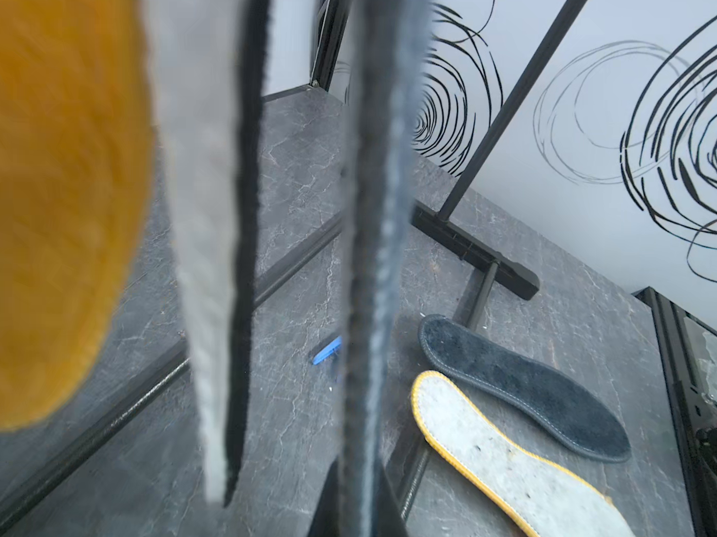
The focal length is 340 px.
Length of the pegged grey insole (longest side)?
1. 26 centimetres
2. 5 centimetres
3. 15 centimetres
4. 8 centimetres
1. 26 centimetres
how far away is the pegged grey insole from the camera in this shot
1. 18 centimetres
2. 34 centimetres
2. 34 centimetres
